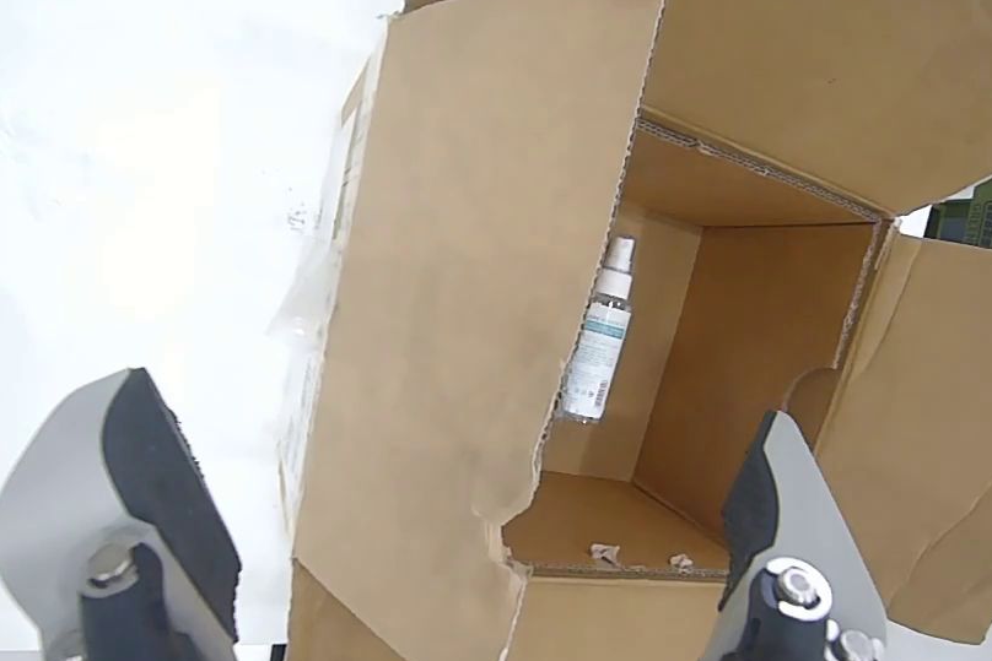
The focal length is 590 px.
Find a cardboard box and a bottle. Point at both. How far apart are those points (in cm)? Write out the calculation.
Cardboard box: pixel (840, 60), depth ≈ 23.3 cm
Bottle: pixel (589, 375), depth ≈ 43.2 cm
Difference in the image plane ≈ 14.2 cm
Depth difference = 43.2 - 23.3 = 19.9 cm
Straight-line distance = sqrt(difference in the image plane^2 + depth difference^2) = sqrt(14.2^2 + 19.9^2) = 24.4 cm
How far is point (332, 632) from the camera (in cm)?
26.0
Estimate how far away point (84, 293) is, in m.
0.35
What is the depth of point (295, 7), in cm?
34.8
